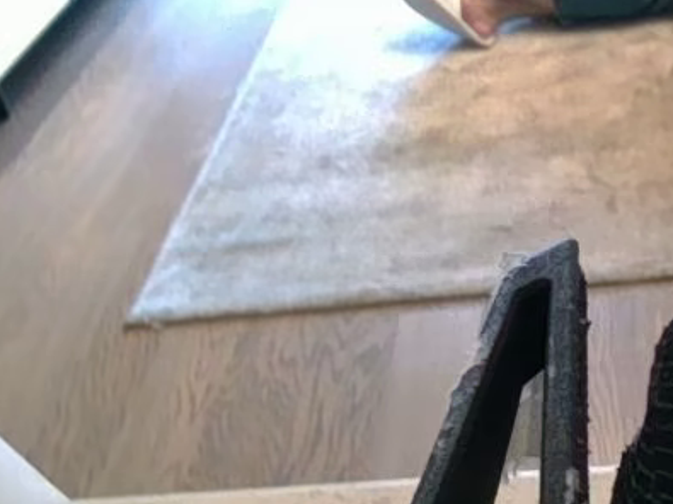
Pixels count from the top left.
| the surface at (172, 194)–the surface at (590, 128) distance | 0.8 m. |
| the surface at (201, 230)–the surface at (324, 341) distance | 0.4 m. |
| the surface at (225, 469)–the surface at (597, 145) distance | 0.9 m. |
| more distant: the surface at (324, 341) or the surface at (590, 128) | The surface at (590, 128). |
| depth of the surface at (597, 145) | 2.0 m. |
